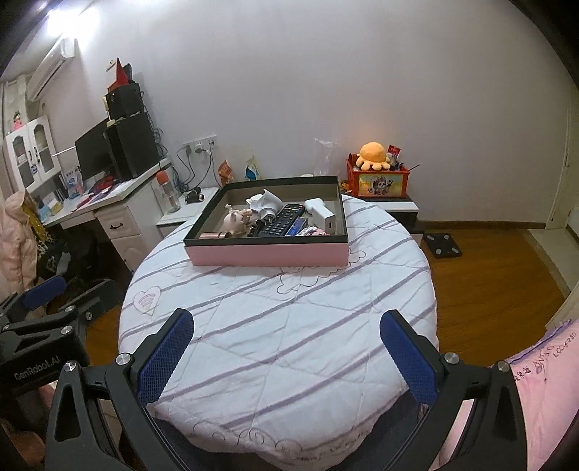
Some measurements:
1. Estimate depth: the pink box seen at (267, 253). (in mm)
358mm
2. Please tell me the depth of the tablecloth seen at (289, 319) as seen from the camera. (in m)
0.288m
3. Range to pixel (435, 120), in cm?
98.2cm
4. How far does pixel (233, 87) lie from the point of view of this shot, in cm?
100.6cm
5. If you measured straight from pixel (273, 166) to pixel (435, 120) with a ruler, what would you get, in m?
1.097m
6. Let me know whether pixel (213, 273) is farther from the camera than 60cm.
No
